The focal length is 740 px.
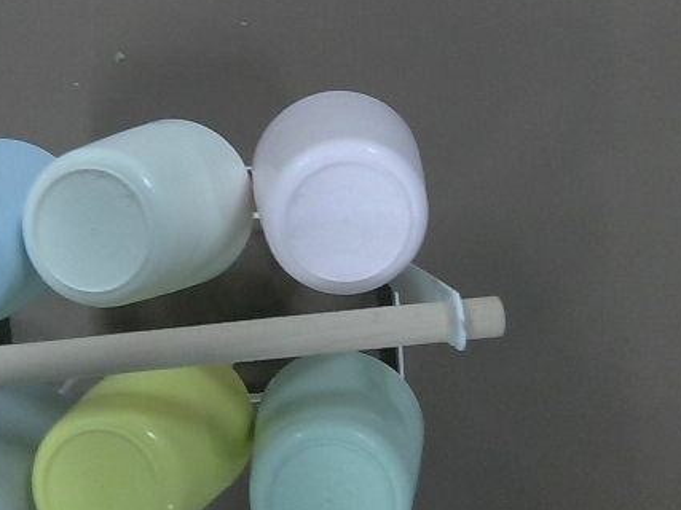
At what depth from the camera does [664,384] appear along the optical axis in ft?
1.46

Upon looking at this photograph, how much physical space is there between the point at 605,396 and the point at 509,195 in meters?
0.13

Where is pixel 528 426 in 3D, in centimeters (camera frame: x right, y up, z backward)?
(10.8, -9.9, -44.2)

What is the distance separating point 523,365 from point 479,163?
0.393ft

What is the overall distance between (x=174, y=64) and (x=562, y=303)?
0.26 m

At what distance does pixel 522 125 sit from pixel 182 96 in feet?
0.64

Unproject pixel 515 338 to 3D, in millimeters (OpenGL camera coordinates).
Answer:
(100, -48, -438)

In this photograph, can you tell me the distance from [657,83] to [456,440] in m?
0.23

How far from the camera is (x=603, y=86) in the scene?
43.2 cm

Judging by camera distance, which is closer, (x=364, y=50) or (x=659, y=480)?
(x=364, y=50)

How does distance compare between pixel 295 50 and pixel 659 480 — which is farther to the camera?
pixel 659 480

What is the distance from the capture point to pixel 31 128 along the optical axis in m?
0.41

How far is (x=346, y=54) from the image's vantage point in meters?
0.42

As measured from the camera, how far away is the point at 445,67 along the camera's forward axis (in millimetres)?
424

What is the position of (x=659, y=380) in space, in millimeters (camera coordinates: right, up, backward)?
(183, -72, -444)

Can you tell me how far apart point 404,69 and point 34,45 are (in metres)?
0.21

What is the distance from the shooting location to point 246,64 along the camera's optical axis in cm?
41.5

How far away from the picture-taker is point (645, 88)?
434mm

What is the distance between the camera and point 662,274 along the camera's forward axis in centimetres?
44.0

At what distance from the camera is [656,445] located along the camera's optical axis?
0.45 meters
